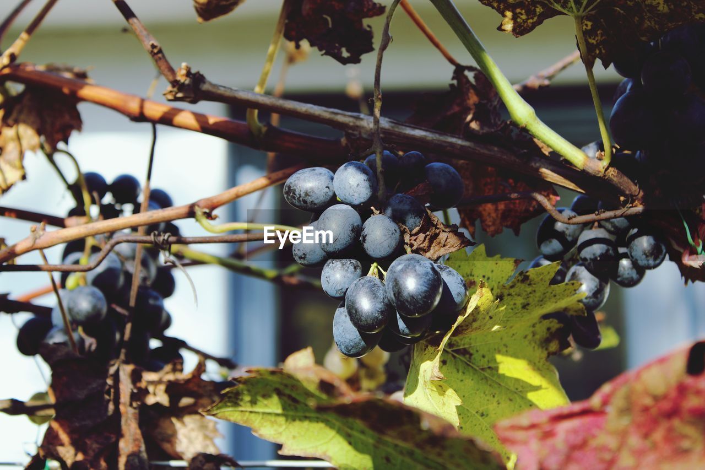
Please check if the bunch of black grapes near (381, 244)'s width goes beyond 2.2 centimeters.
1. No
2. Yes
2

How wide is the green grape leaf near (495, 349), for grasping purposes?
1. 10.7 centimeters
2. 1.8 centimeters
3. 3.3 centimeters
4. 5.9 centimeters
4

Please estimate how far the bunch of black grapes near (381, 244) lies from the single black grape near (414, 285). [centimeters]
1.8 centimeters

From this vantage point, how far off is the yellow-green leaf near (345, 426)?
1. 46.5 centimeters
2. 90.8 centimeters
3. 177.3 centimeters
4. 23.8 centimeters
4

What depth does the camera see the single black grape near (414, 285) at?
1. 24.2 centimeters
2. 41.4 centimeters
1

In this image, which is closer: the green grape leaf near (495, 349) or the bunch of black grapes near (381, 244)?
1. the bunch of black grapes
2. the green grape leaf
1

